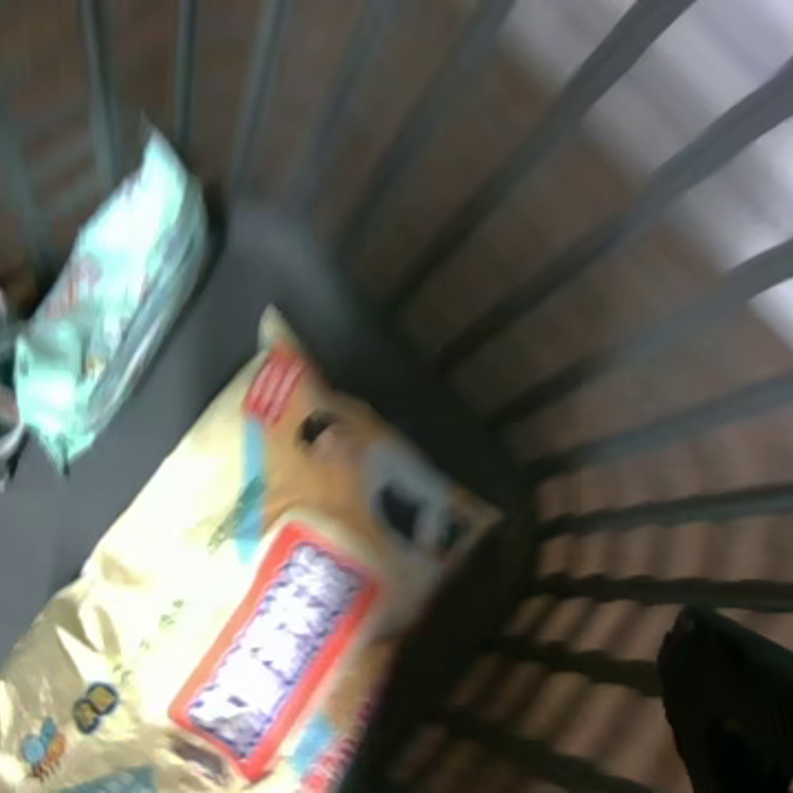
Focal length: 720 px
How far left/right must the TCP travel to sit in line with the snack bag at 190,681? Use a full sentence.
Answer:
To line the gripper up with the snack bag at 190,681, it needs to move 39 mm to the left.
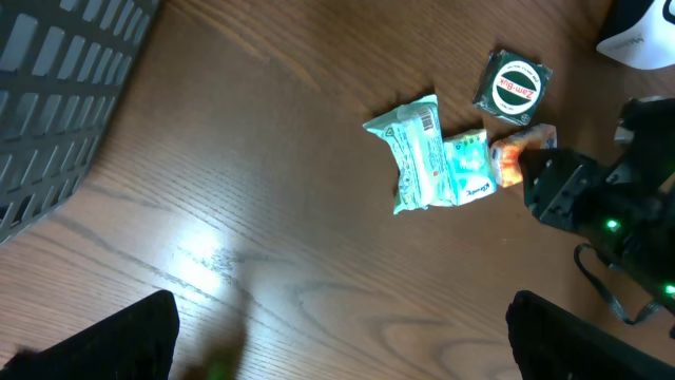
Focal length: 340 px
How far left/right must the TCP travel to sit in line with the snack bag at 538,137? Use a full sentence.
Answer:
To line the gripper up with the snack bag at 538,137, it needs to move 223 mm to the right.
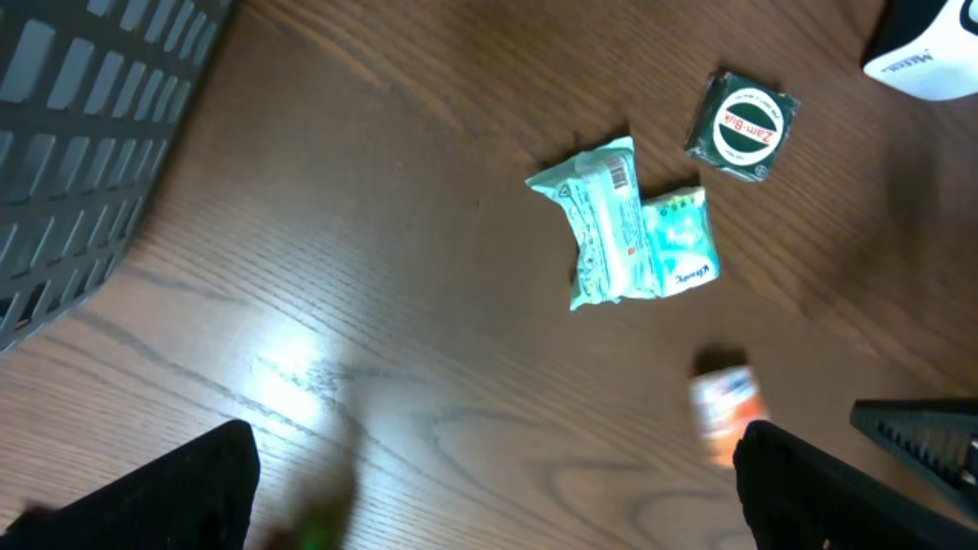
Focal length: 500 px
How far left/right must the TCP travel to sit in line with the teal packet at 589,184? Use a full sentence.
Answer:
To line the gripper up with the teal packet at 589,184, it needs to move 67 mm to the right.
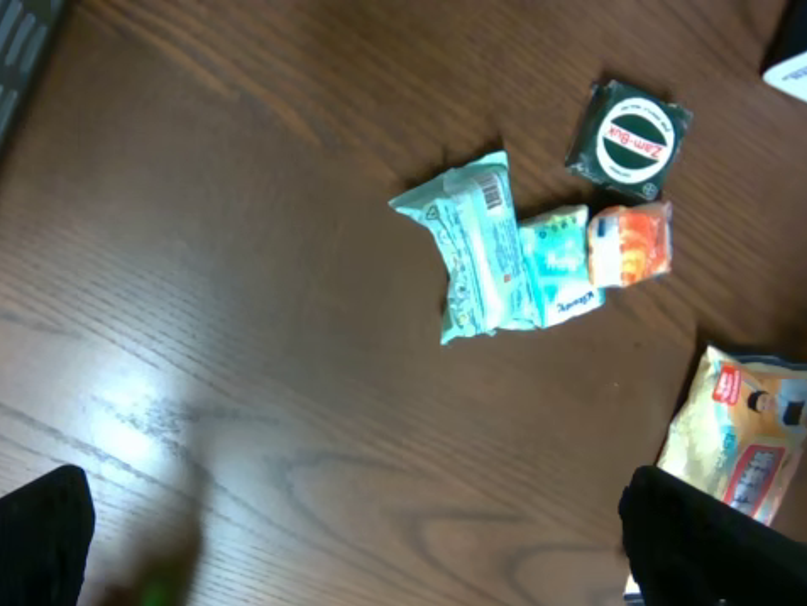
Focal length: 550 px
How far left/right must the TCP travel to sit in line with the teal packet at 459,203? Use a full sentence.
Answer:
To line the gripper up with the teal packet at 459,203, it needs to move 67 mm to the right.
